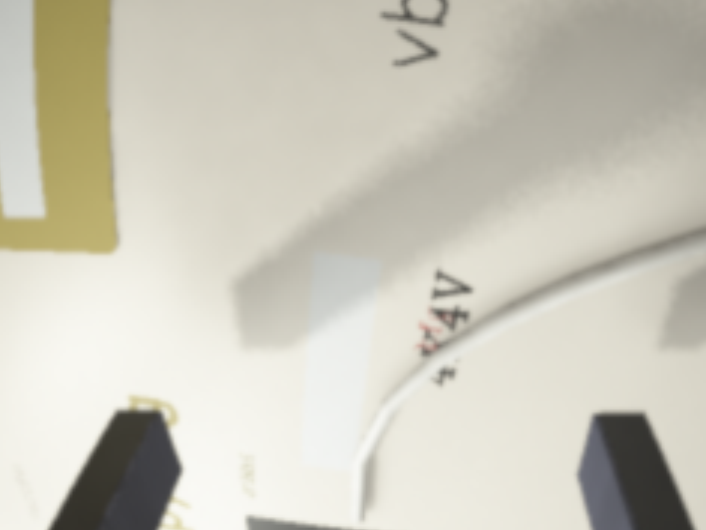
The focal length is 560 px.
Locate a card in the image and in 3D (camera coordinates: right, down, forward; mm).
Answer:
[31, 82], at (-78, -48, 119)

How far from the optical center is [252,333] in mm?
142

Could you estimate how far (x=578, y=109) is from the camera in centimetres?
11.2

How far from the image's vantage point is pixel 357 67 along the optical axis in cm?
11.4

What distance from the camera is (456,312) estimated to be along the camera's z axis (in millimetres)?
134

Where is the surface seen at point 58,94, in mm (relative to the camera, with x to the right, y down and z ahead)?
(-70, -44, 120)

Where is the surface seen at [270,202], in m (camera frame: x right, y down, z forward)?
(-0.019, -0.015, 0.128)

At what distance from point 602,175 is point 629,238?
0.057 ft

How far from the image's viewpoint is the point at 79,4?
11.1 cm

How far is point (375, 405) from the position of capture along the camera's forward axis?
147mm

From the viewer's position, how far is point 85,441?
163 millimetres

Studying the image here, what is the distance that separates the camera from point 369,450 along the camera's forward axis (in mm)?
148
